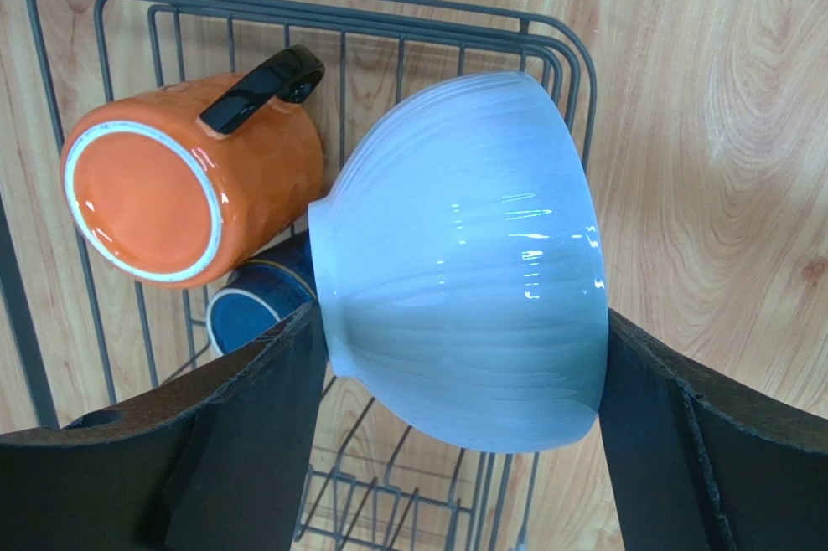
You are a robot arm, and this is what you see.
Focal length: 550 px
camera proximity the orange mug at 192,180 vs the small white bowl ... The small white bowl.
the orange mug at 192,180 breadth ... 0.11 m.
the dark blue mug at 253,306 observed depth ... 0.24 m.
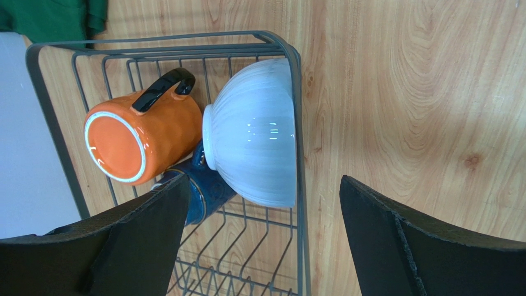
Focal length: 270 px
camera proximity the small white bowl vs the orange mug at 145,138 ... The small white bowl.
the dark blue mug at 207,191 observed depth ... 0.27 m.
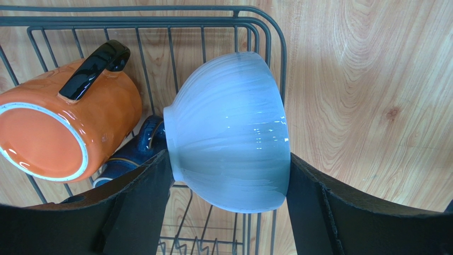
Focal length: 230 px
camera proximity the small white bowl vs the orange mug ... The small white bowl.
